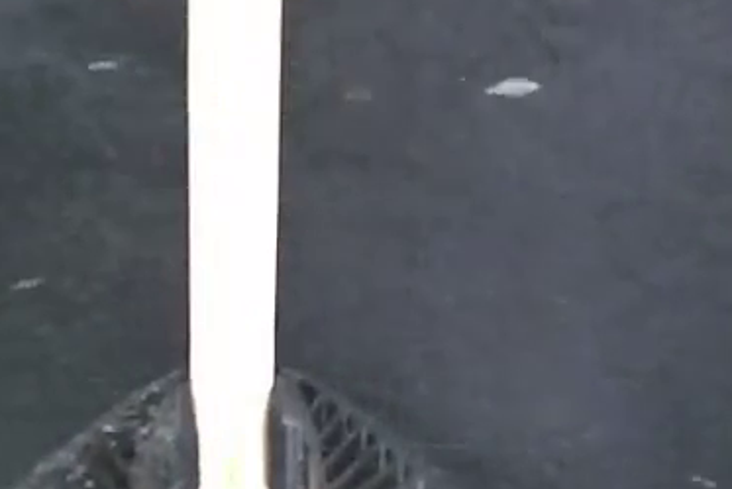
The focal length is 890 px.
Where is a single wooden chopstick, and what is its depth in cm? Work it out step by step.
Position in the image: (232, 124)
Edges: (189, 300), (275, 300)
Size in pixels = 275 - 189 = 86 px
Real size ~ 1.2 cm
Depth = focal length * real size / size in pixels = 890 * 1.2 / 86 = 12.4 cm
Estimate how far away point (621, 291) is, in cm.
12.1
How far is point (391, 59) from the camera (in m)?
0.116
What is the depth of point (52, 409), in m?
0.127
